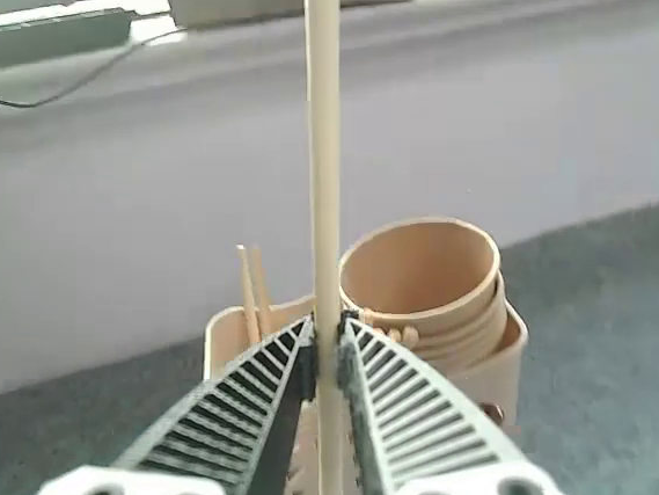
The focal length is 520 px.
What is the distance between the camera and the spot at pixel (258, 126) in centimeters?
44.1 cm

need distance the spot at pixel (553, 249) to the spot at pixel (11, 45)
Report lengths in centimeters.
52.8 cm

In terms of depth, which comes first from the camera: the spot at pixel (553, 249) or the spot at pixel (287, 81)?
The spot at pixel (287, 81)

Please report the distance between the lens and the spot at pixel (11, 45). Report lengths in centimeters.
34.7 cm

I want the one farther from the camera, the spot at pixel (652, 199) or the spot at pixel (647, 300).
The spot at pixel (652, 199)

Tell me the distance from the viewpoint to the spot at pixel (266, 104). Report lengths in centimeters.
43.4 cm

